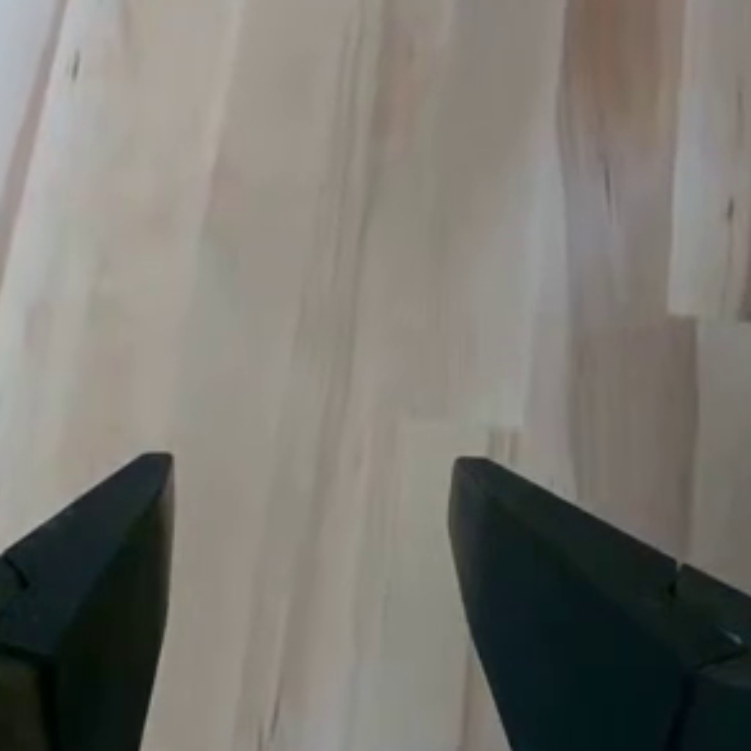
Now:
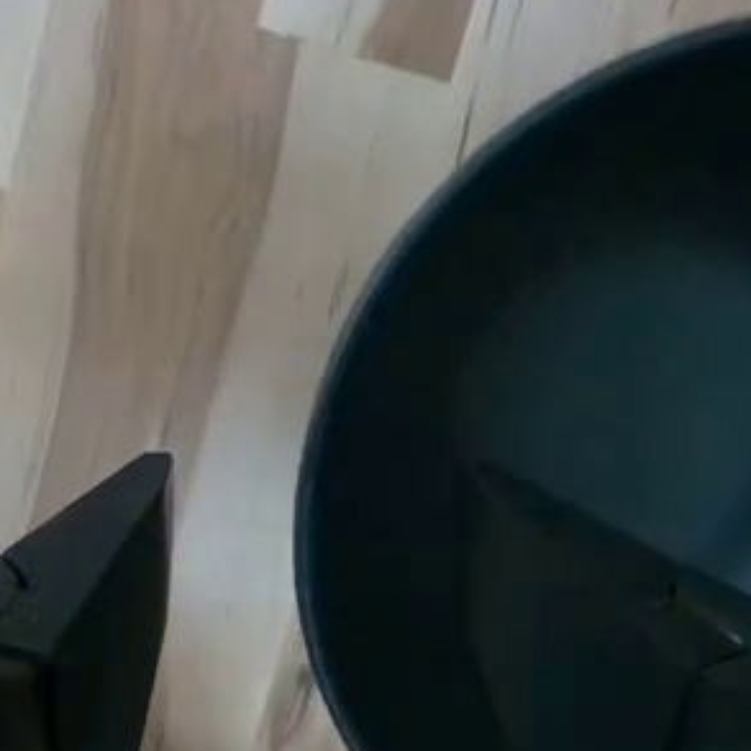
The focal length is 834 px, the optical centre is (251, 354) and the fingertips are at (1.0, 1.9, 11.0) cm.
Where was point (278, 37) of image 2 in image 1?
[681, 320]
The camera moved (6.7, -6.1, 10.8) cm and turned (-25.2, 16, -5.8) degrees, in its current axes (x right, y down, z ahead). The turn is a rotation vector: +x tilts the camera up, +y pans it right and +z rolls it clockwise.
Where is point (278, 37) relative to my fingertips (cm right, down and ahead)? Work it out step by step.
Match in image 1: (681, 320)
Lens distortion: small
Corrected for the turn = (681, 320) rotated by (25.2, -16, 5.8) degrees = (464, -22)
Disparity in x = 464 - 278 = 186 px
Pixels from centre = 464 - 251 = 213 px
Depth = (focal length · move right - pixels from centre · move ahead) / disparity = (834 · 6.7 - 213 · 10.8) / 186 = (5587.8 - 2300.4) / 186 = 3287.4 / 186 = 17.7 cm
Right of the camera = (x - centre x) · depth / focal length = (278 - 251) · 17.7 / 834 = 0.6 cm
Down from the camera = (y - centre y) · depth / focal length = (37 - 354) · 17.7 / 834 = -6.7 cm
From the fingertips = (right, down, depth) - fingertips = (0.6, -6.7, 17.7) - (1.0, 1.9, 11.0) = (-0.4, -8.6, 6.7) cm
Is that point where the fingertips would close? no
